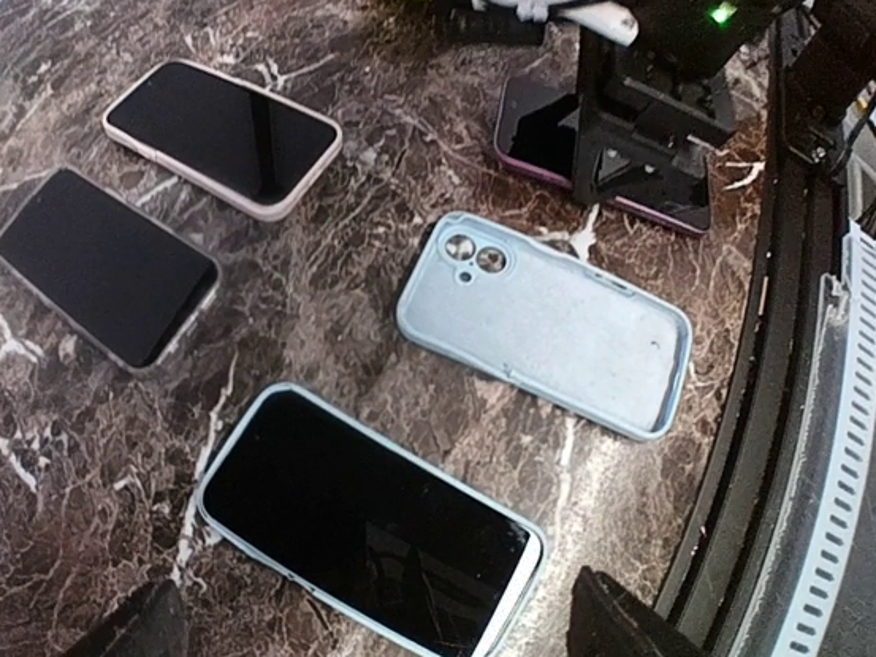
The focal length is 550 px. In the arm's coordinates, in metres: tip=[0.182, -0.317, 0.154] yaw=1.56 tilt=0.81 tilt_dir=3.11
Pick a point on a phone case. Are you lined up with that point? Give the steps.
Phone case: pixel (556, 328)
Where the gripper would land if it went straight down: (371, 570)
Offset right in the image ≈ 0.097 m
Offset up in the image ≈ 0.112 m
Image right, in the arm's axes = (cos(yaw), sin(yaw)) = (cos(1.56), sin(1.56)) = (0.011, 1.000)
Image up, in the arm's axes = (-sin(yaw), cos(yaw)) = (-1.000, 0.011)
Move = offset right · image right + offset up · image up = 0.097 · (0.011, 1.000) + 0.112 · (-1.000, 0.011) = (-0.111, 0.098) m
New position = tip + move = (0.182, -0.317) + (-0.111, 0.098) = (0.071, -0.219) m
Length of the move = √((-0.111)² + 0.098²) = 0.148 m
Lined up (within 0.02 m)? 0.148 ≥ 0.02, so no
